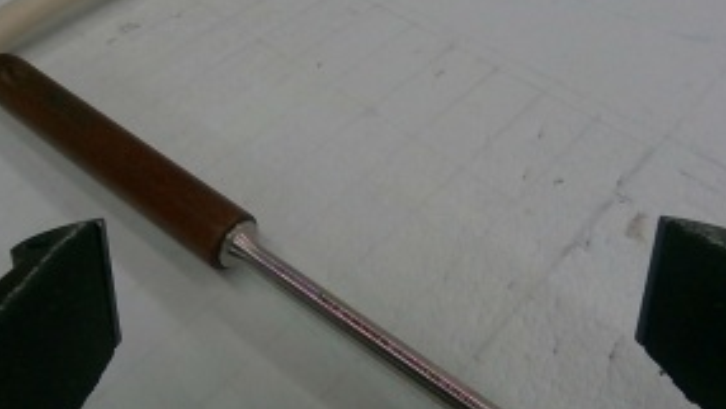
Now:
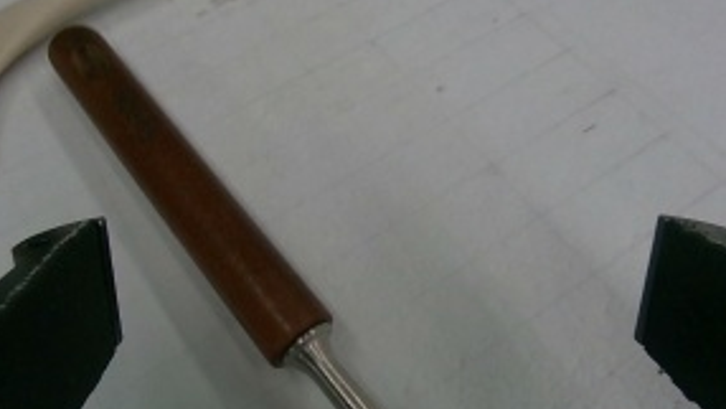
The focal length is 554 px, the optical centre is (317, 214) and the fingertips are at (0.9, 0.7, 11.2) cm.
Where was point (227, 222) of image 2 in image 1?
[156, 166]
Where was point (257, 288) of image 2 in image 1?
[187, 206]
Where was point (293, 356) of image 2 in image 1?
[226, 251]
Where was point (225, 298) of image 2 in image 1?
[162, 223]
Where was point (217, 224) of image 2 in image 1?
[147, 169]
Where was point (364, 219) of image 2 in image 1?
[272, 162]
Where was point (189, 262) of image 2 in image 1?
[128, 212]
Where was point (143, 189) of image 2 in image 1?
[80, 164]
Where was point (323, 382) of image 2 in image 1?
[254, 263]
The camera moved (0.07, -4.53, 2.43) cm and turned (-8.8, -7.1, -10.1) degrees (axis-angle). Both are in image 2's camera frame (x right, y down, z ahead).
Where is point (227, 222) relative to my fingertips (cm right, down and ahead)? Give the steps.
Match in image 1: (156, 166)
Lens distortion: small
Without the rotation = (156, 166) rotated by (8.8, 7.1, 10.1) degrees = (243, 59)
Shift in y = 59 − 222 = -163 px
Pixels from centre = 59 − 214 = -155 px
Depth = (focal length × move down − pixels from centre × move ahead) ÷ shift = (554 × (-4.53) − (-155) × 2.43) ÷ (-163) = (-2509.62 − (-376.65)) ÷ (-163) = -2132.97 ÷ (-163) = 13.1 cm
Right of the camera = (x − centre x) × depth ÷ focal length = (227 − 317) × 13.1 ÷ 554 = -2.1 cm
Down from the camera = (y − centre y) × depth ÷ focal length = (222 − 214) × 13.1 ÷ 554 = 0.2 cm
From the fingertips = (right, down, depth) − fingertips = (-2.1, 0.2, 13.1) − (0.9, 0.7, 11.2) = (-3.0, -0.5, 1.9) cm
Between the fingers? no
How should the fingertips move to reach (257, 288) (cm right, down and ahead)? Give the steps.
Match in image 1: (187, 206)
Lens distortion: small
Without the rotation = (187, 206) rotated by (8.8, 7.1, 10.1) degrees = (267, 105)
Shift in y = 105 − 288 = -183 px
Pixels from centre = 105 − 214 = -109 px
Depth = (focal length × move down − pixels from centre × move ahead) ÷ shift = (554 × (-4.53) − (-109) × 2.43) ÷ (-183) = (-2509.62 − (-264.87)) ÷ (-183) = -2244.75 ÷ (-183) = 12.3 cm
Right of the camera = (x − centre x) × depth ÷ focal length = (257 − 317) × 12.3 ÷ 554 = -1.3 cm
Down from the camera = (y − centre y) × depth ÷ focal length = (288 − 214) × 12.3 ÷ 554 = 1.6 cm
From the fingertips = (right, down, depth) − fingertips = (-1.3, 1.6, 12.3) − (0.9, 0.7, 11.2) = (-2.2, 0.9, 1.1) cm
Between the fingers? maybe
